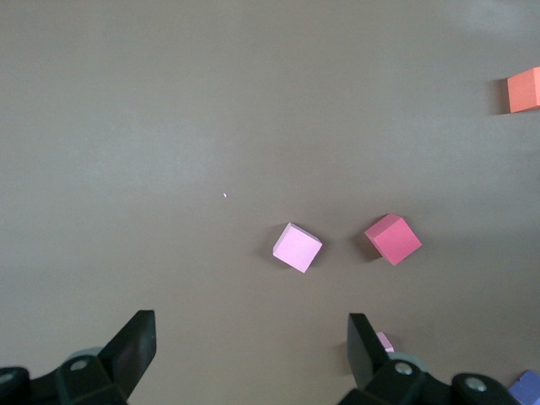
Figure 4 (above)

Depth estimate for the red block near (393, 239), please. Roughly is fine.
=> 55 cm
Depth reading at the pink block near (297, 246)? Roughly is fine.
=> 55 cm
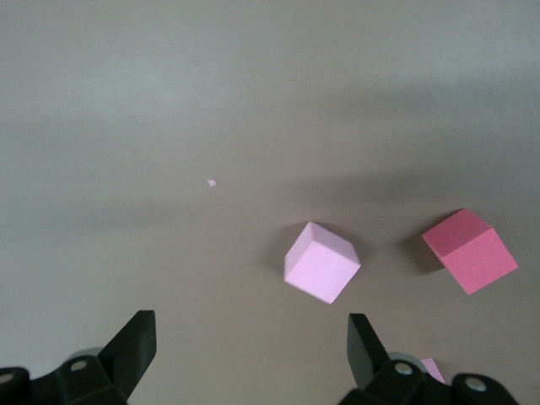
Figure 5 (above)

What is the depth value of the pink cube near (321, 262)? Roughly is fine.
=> 36 cm
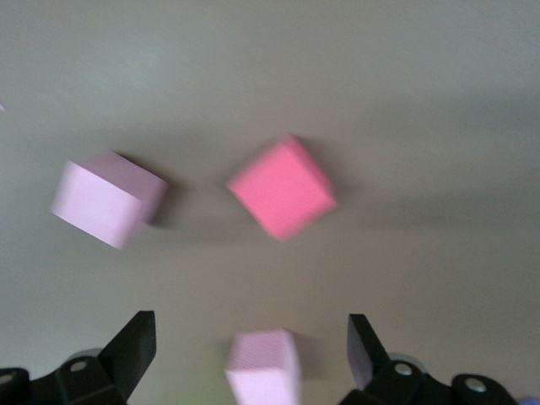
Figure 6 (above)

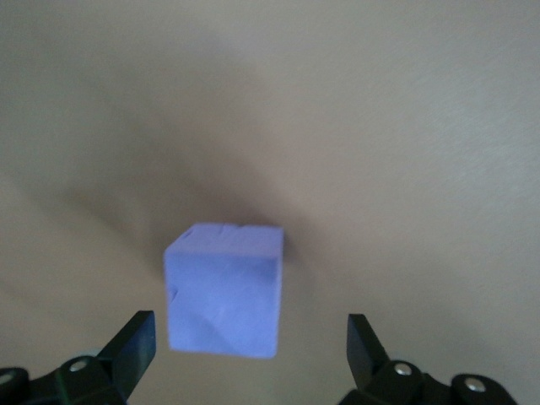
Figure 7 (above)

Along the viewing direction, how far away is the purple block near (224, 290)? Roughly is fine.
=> 17 cm
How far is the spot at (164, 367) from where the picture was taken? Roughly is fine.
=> 27 cm
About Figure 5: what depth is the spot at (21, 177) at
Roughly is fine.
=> 41 cm
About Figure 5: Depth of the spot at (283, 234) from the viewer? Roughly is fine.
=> 42 cm
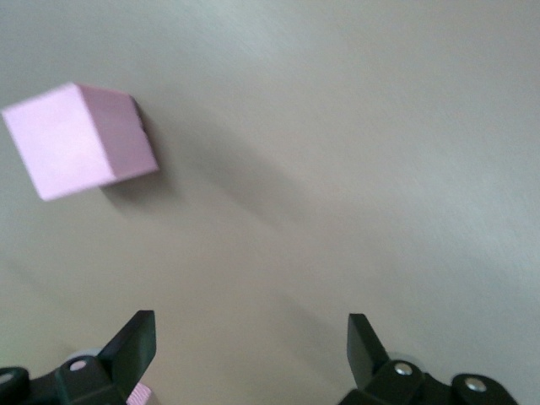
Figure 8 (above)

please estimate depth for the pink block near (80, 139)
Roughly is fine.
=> 21 cm
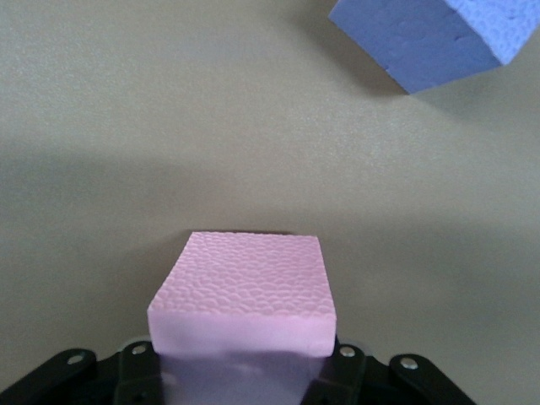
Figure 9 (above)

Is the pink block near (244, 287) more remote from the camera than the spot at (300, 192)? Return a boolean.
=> False
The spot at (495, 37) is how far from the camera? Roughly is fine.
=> 11 cm
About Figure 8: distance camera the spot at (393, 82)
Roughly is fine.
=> 23 cm
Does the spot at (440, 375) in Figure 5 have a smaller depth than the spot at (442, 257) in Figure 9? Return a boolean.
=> False
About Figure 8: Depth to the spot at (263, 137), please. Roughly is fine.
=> 25 cm
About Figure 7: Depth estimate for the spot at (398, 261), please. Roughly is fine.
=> 22 cm
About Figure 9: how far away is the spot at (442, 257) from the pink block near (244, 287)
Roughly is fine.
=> 13 cm
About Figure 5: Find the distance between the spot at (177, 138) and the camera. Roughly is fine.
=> 38 cm
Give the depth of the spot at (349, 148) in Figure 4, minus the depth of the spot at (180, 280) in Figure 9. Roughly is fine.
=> 48 cm
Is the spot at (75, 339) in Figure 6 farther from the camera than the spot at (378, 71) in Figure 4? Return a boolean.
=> False
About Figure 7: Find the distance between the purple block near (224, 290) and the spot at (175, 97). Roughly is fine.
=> 12 cm
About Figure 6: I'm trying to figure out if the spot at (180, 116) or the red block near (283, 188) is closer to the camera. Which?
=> The red block near (283, 188)
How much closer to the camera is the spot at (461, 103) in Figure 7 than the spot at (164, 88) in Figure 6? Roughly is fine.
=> 13 cm
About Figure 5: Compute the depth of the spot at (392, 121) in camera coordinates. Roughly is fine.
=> 36 cm
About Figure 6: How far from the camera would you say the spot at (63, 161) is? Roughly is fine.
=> 35 cm
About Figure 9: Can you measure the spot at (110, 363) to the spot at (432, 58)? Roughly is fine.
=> 17 cm
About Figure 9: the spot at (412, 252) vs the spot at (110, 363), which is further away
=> The spot at (412, 252)
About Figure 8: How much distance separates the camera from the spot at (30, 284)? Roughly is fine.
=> 32 cm
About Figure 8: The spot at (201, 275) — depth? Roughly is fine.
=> 28 cm
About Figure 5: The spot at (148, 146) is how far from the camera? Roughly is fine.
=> 39 cm
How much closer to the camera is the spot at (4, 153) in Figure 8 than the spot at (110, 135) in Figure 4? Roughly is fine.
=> 31 cm
